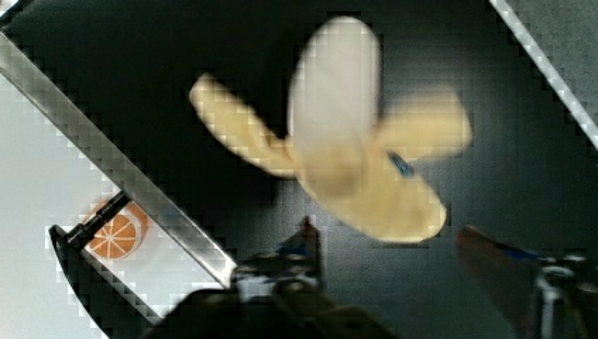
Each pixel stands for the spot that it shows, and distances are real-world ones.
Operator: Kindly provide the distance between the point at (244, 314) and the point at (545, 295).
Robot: They're about 8.1 cm apart.
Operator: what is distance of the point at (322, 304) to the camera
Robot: The depth is 10.2 cm.
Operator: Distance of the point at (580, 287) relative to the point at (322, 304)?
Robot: Straight line: 6.8 cm.
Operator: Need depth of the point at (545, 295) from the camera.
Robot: The depth is 11.9 cm.
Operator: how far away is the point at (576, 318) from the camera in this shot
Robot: Roughly 10.1 cm from the viewpoint.
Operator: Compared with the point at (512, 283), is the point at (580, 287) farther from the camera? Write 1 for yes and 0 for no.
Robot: 0
